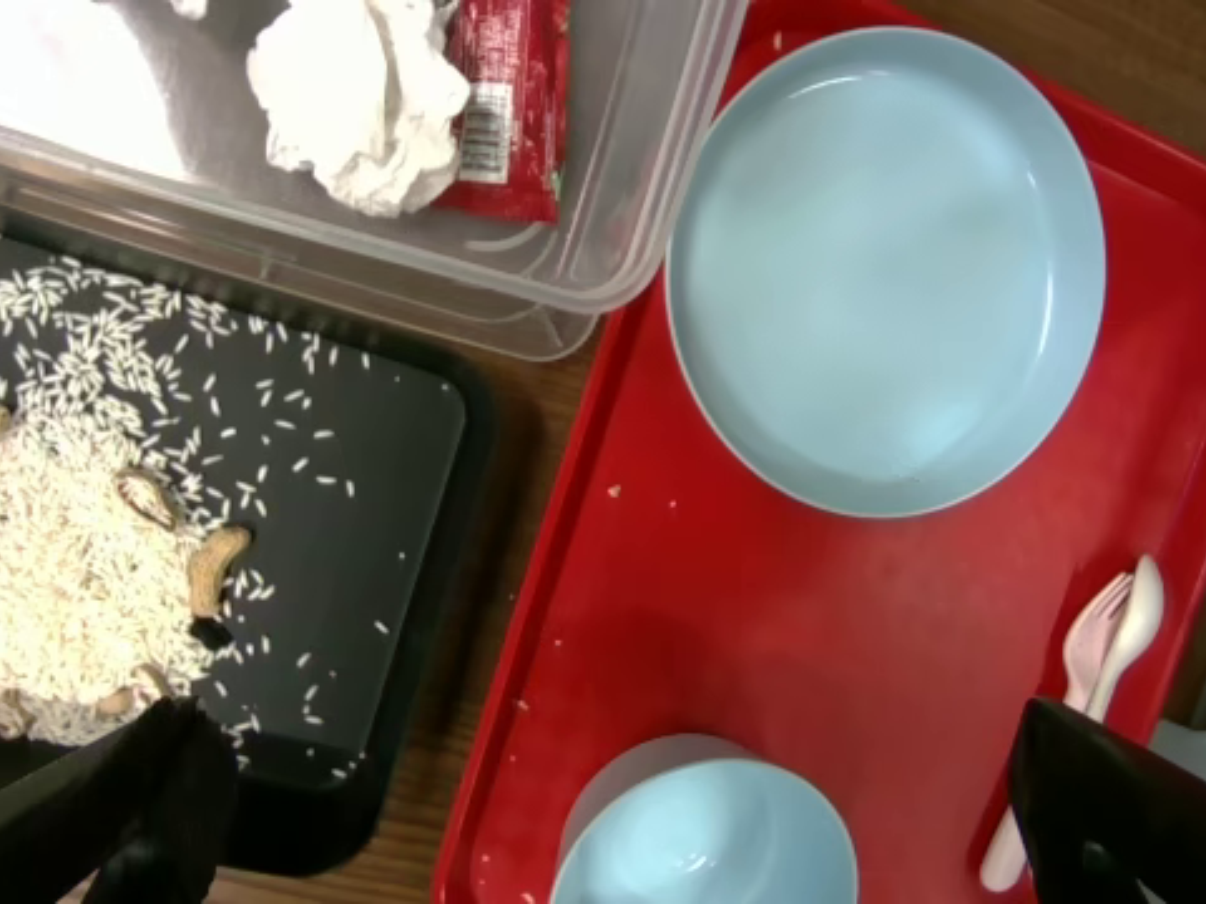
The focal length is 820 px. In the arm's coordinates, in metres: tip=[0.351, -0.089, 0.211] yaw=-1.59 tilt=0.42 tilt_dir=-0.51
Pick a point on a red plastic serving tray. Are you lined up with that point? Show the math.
Red plastic serving tray: at (752, 618)
Spot straight below the gripper: (498, 492)
Offset right in the image ≈ 0.104 m
Offset up in the image ≈ -0.055 m
Image right, in the arm's axes = (cos(yaw), sin(yaw)) = (cos(-1.59), sin(-1.59)) = (-0.019, -1.000)
Image up, in the arm's axes = (-sin(yaw), cos(yaw)) = (1.000, -0.019)
Move = offset right × image right + offset up × image up = 0.104 × (-0.019, -1.000) + (-0.055) × (1.000, -0.019) = (-0.057, -0.103) m
Goal = tip + move = (0.351, -0.089) + (-0.057, -0.103) = (0.294, -0.192) m
Length of the move = √((-0.057)² + (-0.103)²) = 0.118 m
Lined up (within 0.02 m)? 0.118 ≥ 0.02, so no
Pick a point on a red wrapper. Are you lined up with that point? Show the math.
Red wrapper: at (506, 46)
Spot straight below the gripper: (498, 492)
Offset right in the image ≈ 0.002 m
Offset up in the image ≈ 0.156 m
Image right, in the arm's axes = (cos(yaw), sin(yaw)) = (cos(-1.59), sin(-1.59)) = (-0.019, -1.000)
Image up, in the arm's axes = (-sin(yaw), cos(yaw)) = (1.000, -0.019)
Move = offset right × image right + offset up × image up = 0.002 × (-0.019, -1.000) + 0.156 × (1.000, -0.019) = (0.156, -0.005) m
Goal = tip + move = (0.351, -0.089) + (0.156, -0.005) = (0.507, -0.094) m
Length of the move = √(0.156² + (-0.005)²) = 0.156 m
Lined up (within 0.02 m)? 0.156 ≥ 0.02, so no
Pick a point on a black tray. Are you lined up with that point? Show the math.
Black tray: at (360, 563)
Spot straight below the gripper: (498, 492)
Offset right in the image ≈ -0.051 m
Offset up in the image ≈ -0.025 m
Image right, in the arm's axes = (cos(yaw), sin(yaw)) = (cos(-1.59), sin(-1.59)) = (-0.019, -1.000)
Image up, in the arm's axes = (-sin(yaw), cos(yaw)) = (1.000, -0.019)
Move = offset right × image right + offset up × image up = -0.051 × (-0.019, -1.000) + (-0.025) × (1.000, -0.019) = (-0.024, 0.051) m
Goal = tip + move = (0.351, -0.089) + (-0.024, 0.051) = (0.327, -0.038) m
Length of the move = √((-0.024)² + 0.051²) = 0.056 m
Lined up (within 0.02 m)? 0.056 ≥ 0.02, so no
